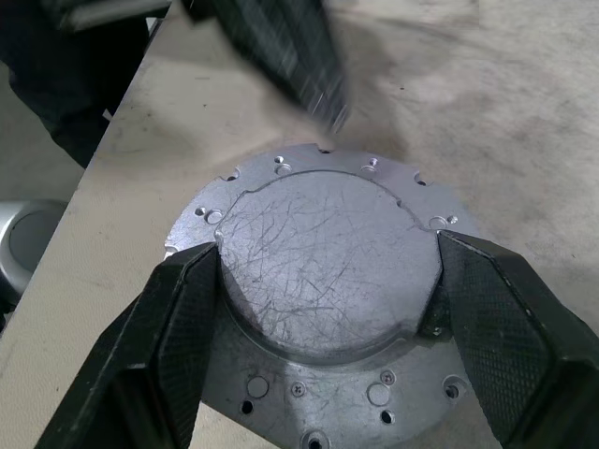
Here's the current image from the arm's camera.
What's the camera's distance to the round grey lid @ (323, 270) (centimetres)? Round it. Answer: 9 cm.
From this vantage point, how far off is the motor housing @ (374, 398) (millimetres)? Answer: 82 mm.
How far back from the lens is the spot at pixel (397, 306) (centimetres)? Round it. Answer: 9 cm.
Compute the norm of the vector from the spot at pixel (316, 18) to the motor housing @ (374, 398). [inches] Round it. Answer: 4 in.
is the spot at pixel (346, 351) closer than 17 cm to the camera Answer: Yep.
